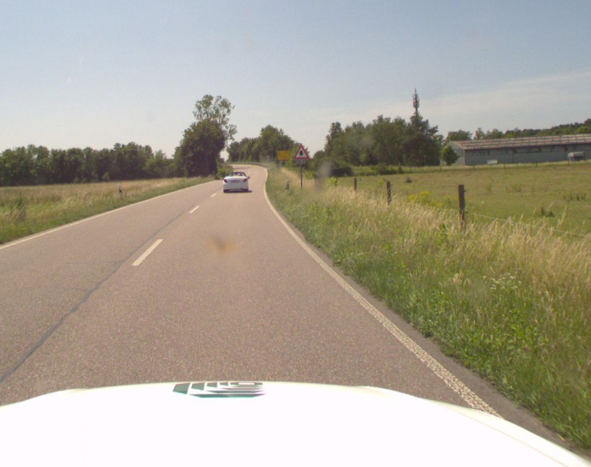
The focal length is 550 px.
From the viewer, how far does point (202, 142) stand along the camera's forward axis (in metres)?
75.2

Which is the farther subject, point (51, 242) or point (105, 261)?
point (51, 242)

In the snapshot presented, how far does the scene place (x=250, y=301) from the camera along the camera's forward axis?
263 inches

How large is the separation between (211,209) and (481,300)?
59.1 feet

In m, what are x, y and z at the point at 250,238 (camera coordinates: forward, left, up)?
(13.05, 1.13, -0.09)

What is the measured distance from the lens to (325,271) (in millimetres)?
8780

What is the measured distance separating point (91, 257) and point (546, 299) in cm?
730

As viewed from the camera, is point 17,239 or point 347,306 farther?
point 17,239

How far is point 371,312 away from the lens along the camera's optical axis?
6.45m

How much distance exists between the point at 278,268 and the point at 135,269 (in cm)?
232

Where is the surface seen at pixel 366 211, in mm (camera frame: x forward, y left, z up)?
(15696, -1824, 621)

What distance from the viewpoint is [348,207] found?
59.4ft

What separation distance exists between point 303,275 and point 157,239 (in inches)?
210

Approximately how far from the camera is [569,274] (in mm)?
7409

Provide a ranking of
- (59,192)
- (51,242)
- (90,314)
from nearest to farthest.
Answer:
(90,314)
(51,242)
(59,192)

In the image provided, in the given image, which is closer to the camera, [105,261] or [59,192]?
[105,261]

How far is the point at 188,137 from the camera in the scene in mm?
74616

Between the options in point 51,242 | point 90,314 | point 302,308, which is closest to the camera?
point 90,314

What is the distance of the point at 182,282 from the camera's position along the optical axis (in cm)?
777

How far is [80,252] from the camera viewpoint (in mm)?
10463

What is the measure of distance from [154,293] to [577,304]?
4.60m

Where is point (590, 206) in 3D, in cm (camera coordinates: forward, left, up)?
(2350, -1120, 118)

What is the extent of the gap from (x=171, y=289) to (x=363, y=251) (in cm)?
314
